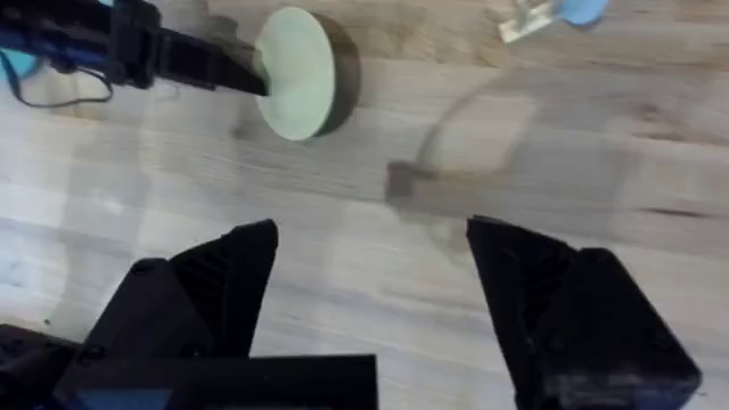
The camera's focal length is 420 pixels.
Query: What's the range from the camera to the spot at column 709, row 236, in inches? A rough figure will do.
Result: 14
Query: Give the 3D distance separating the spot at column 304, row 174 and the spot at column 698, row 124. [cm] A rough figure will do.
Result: 34
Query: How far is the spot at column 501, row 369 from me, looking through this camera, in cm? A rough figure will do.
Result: 41
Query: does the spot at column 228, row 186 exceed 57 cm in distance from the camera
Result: No
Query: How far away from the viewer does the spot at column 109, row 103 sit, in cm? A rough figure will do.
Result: 46
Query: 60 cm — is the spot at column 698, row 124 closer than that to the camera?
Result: Yes
